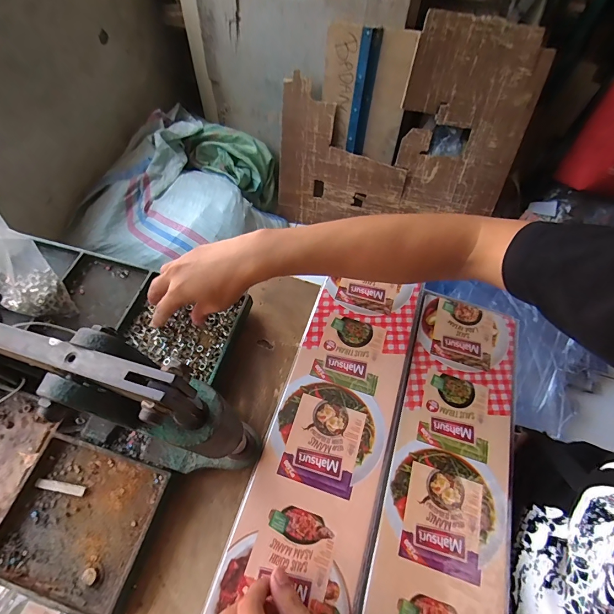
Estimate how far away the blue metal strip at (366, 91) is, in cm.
112.0
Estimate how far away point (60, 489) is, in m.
0.357
